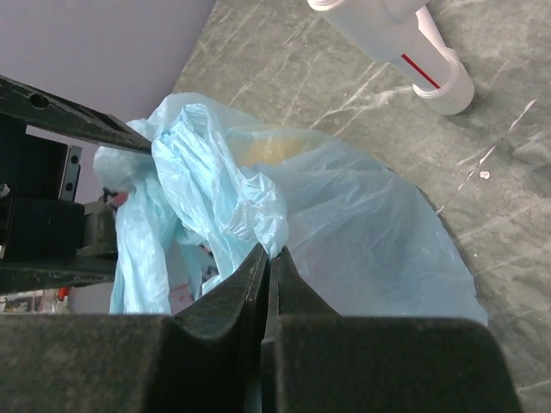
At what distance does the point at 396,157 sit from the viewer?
33.0 cm

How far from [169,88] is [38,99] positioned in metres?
0.495

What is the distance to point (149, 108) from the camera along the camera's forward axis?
687mm

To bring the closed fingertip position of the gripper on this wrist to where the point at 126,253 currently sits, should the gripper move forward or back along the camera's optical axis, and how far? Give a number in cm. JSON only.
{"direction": "forward", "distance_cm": 6.4}

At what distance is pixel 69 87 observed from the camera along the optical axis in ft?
1.971

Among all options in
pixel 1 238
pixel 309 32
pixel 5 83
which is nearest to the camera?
pixel 5 83

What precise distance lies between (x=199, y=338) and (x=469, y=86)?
29.4 cm

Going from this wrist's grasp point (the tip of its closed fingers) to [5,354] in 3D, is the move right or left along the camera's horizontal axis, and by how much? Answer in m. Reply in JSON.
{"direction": "left", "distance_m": 0.021}

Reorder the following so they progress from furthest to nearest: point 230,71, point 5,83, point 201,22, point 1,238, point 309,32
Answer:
point 201,22, point 230,71, point 309,32, point 1,238, point 5,83

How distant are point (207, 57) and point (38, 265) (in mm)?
459

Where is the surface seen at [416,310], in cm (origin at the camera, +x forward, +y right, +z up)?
(25.1, 9.6, -7.0)

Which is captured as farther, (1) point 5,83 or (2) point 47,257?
(2) point 47,257

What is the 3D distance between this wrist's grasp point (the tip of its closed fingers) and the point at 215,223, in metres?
0.030

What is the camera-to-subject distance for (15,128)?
0.739 feet

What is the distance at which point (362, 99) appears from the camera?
1.200 ft

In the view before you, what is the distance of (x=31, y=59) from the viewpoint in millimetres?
553

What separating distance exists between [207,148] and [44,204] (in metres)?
0.138

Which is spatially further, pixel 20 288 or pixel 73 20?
pixel 73 20

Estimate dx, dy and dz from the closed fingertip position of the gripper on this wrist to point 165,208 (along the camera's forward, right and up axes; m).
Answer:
(0.071, -0.062, 0.017)

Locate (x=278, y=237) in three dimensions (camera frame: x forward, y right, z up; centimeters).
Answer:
(13.6, 0.1, -1.1)

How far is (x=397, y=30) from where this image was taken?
0.194 metres

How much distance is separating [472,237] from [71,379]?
0.968 feet

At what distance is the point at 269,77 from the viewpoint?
472 mm

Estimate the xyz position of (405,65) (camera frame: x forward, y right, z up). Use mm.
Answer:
(227, 80, 87)

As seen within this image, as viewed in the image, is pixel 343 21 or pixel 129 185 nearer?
pixel 343 21

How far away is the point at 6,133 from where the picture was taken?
222 millimetres

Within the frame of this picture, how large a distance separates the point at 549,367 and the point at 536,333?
0.021 m
